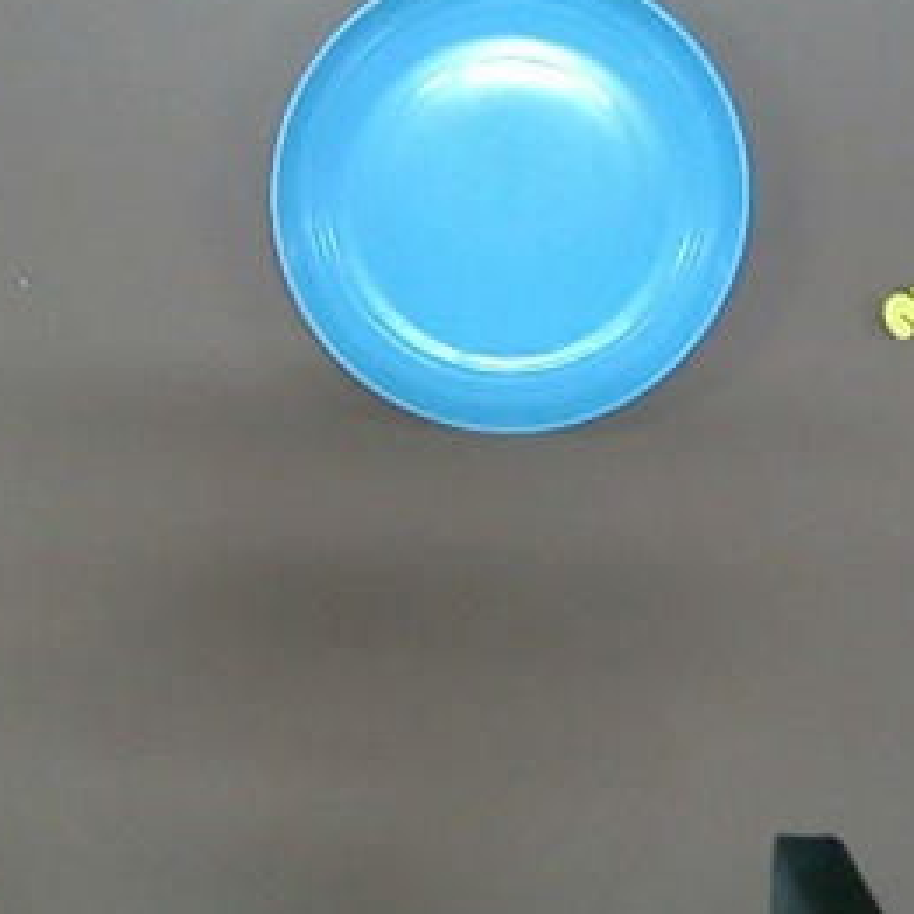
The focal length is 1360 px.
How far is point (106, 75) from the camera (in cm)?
57.6
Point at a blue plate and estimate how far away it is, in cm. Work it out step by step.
Pixel: (509, 166)
Edge pixels: (274, 194), (747, 194)
Size in the image = 747 − 274 = 473 px
True size ≈ 19.6 cm
Depth = focal length × true size ÷ size in the image = 1360 × 19.6 ÷ 473 = 56.4 cm
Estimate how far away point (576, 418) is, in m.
0.581
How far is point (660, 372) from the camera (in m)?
0.578
